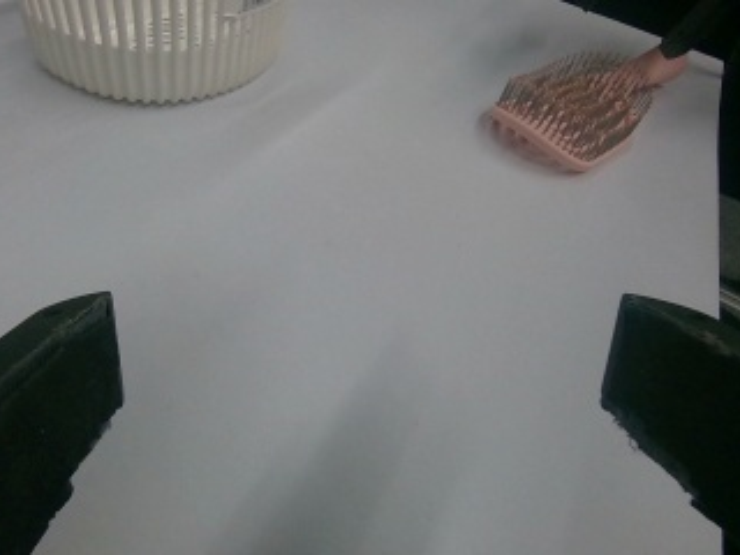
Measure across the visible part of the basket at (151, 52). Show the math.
Actual size ≈ 12.8 cm
Edges: (33, 52), (276, 52)
Apparent size = 276 - 33 = 243 px
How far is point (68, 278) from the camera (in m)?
0.19
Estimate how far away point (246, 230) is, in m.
0.22
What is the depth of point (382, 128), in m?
0.29
